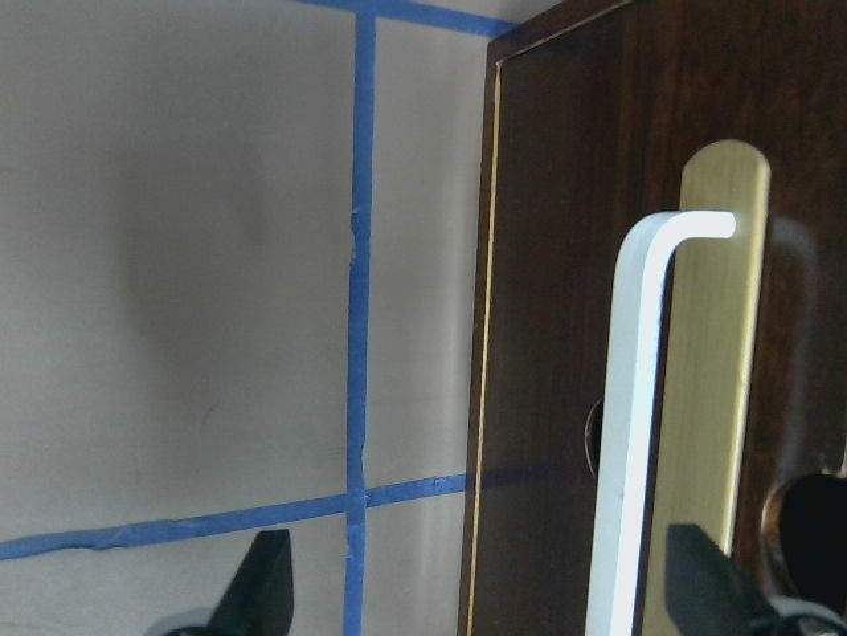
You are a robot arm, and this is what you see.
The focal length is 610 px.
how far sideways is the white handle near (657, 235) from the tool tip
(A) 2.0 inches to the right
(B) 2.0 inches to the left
(A)
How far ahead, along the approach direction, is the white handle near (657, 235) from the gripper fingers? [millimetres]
17 millimetres
